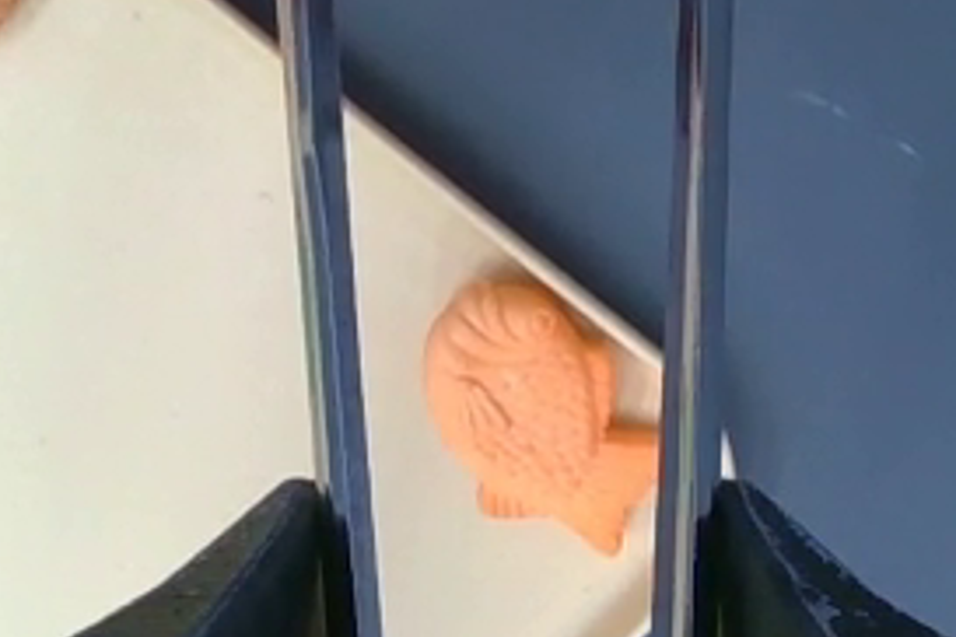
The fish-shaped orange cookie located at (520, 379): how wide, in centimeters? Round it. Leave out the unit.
3
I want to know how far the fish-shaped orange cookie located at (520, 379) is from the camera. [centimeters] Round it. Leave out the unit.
27
